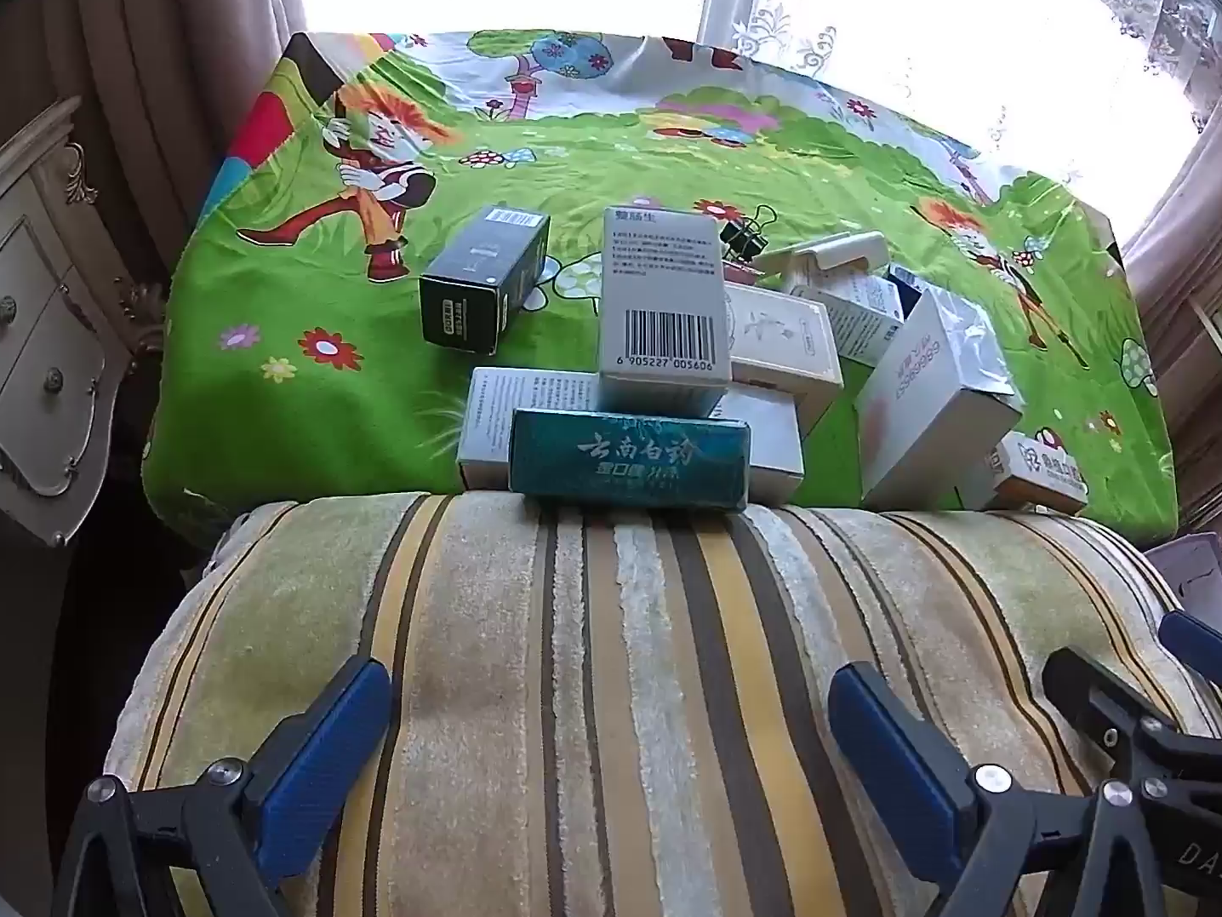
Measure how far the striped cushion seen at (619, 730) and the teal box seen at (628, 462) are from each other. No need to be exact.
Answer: roughly 8cm
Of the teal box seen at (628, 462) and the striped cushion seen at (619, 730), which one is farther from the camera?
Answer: The teal box is deeper.
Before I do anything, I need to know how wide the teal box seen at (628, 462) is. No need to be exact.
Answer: roughly 3cm
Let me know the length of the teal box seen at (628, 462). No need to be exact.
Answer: It measures roughly 7cm.
